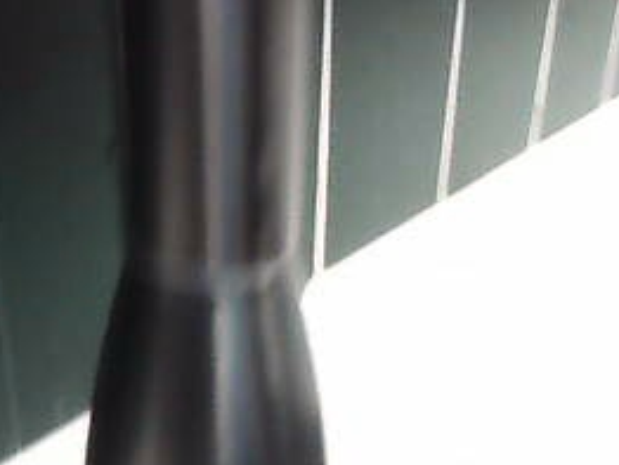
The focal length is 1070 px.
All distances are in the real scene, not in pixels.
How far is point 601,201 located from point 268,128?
0.406 meters

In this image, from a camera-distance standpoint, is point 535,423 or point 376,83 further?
point 535,423

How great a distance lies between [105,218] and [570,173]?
268mm

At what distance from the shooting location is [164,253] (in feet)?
0.480

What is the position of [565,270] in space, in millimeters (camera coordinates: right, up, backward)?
(115, -17, -476)

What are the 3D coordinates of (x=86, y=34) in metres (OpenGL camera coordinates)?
(-0.046, 0.040, -0.233)

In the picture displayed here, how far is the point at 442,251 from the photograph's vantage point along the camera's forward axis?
383 millimetres

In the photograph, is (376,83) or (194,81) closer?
(194,81)

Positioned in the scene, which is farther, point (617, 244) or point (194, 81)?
point (617, 244)

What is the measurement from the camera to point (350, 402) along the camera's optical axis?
0.365m

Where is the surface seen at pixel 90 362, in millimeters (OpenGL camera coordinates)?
(-52, -31, -262)

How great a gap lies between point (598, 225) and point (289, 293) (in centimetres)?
39.6

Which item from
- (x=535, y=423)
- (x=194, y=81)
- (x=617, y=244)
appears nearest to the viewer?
(x=194, y=81)

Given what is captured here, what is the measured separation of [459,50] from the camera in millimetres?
370

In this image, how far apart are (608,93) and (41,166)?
13.47 inches

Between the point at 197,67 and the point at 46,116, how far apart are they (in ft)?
0.335

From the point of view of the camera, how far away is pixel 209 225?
14.3 cm

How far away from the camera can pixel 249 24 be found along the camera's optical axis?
136 mm

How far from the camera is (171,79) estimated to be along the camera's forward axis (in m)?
0.138

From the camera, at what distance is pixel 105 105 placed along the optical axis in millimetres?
243

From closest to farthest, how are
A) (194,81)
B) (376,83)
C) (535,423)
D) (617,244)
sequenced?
(194,81) → (376,83) → (535,423) → (617,244)

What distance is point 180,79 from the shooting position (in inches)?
5.42

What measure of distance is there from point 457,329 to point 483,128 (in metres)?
0.079
